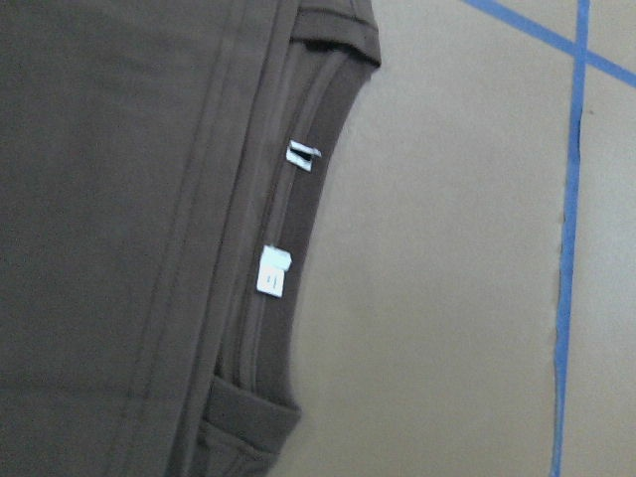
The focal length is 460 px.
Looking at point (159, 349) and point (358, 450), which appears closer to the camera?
point (159, 349)

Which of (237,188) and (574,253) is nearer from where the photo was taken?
(237,188)

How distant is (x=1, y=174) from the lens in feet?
0.575

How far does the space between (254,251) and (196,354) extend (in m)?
0.049

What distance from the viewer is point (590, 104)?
29.3 centimetres

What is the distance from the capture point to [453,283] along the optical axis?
0.780ft

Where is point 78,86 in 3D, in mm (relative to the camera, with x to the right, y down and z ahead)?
(-99, -62, 189)

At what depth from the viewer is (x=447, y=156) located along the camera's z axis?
24.9 centimetres

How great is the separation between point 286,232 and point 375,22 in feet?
0.409

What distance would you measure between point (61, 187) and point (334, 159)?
0.119 m

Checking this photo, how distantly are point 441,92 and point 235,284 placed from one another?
155 millimetres

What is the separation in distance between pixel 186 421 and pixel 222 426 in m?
0.014

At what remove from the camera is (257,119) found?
213 millimetres

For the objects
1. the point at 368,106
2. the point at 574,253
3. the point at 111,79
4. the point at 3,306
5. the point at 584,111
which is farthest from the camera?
the point at 584,111

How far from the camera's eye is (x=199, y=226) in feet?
0.642

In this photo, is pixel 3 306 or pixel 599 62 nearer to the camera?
pixel 3 306

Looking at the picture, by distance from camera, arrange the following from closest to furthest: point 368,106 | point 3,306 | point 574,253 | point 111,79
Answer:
point 3,306, point 111,79, point 368,106, point 574,253

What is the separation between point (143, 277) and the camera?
0.186 metres

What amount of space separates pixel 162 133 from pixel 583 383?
0.257 m

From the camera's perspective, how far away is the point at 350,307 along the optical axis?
21.7 centimetres

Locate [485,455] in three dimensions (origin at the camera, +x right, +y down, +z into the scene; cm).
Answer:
(8.3, 10.9, 22.8)

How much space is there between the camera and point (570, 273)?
10.47 inches

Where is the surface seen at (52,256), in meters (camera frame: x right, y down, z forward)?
(-0.103, 0.008, 0.176)
